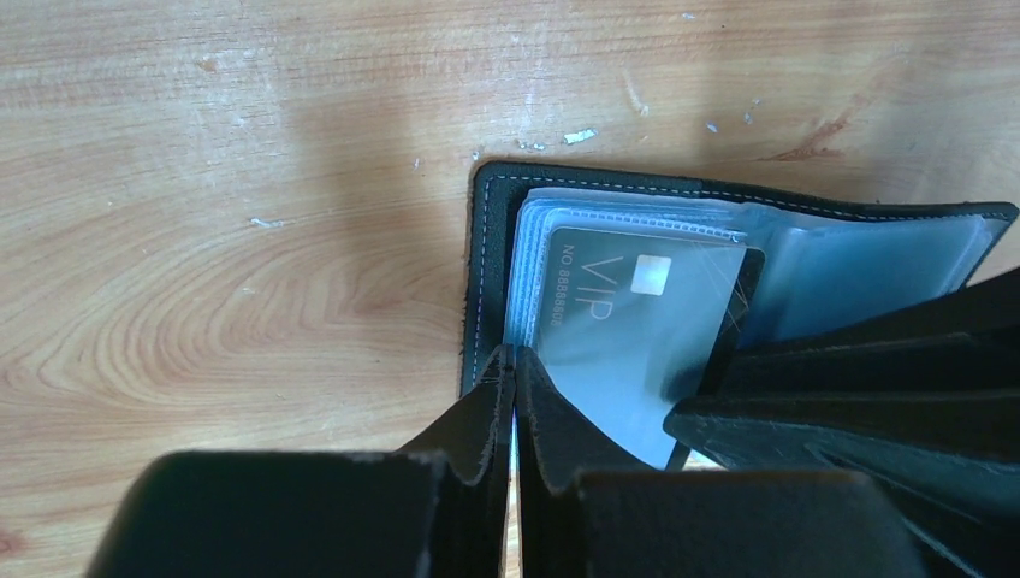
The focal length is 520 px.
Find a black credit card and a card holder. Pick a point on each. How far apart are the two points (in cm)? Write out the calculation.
Black credit card: at (646, 295), depth ≈ 13.5 cm
Card holder: at (965, 228), depth ≈ 13.2 cm
Gap in the image plane ≈ 8.3 cm
Depth gap = 13.5 − 13.2 = 0.3 cm
Total distance = √(gap in the image plane² + depth gap²) = √(8.3² + 0.3²) = 8.3 cm
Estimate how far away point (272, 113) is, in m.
0.11
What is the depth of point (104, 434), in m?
0.14
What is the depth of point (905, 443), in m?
0.10
